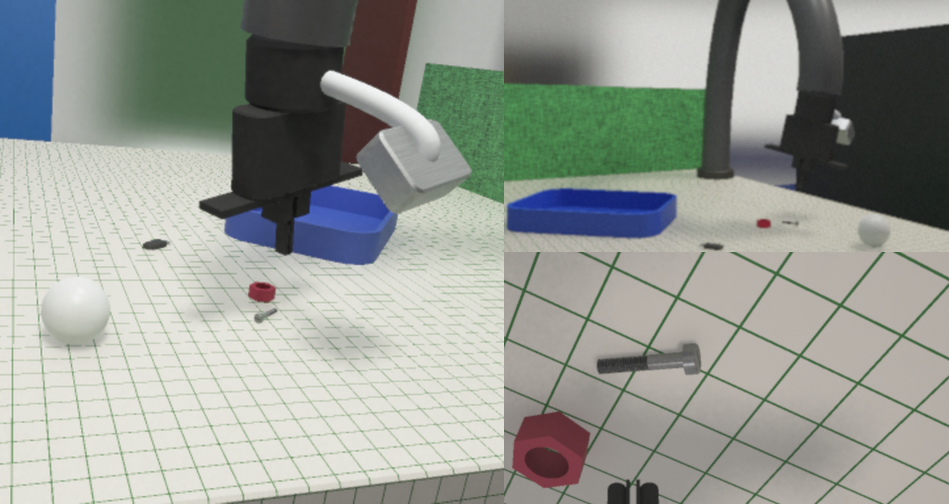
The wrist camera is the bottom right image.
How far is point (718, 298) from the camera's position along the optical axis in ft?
0.52

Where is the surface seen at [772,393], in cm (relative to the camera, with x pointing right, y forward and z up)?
(1.2, 17.4, -0.4)

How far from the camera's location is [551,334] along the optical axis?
0.17 m

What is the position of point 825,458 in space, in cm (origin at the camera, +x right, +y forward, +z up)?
(2.7, 18.8, -2.2)

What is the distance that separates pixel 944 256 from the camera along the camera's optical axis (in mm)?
148

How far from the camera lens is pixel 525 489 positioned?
206 millimetres

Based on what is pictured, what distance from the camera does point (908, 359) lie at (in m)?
0.17

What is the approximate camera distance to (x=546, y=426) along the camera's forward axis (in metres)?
0.18

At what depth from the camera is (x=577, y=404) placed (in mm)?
181

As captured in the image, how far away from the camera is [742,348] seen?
0.17 m

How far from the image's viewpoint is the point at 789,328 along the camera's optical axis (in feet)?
0.53
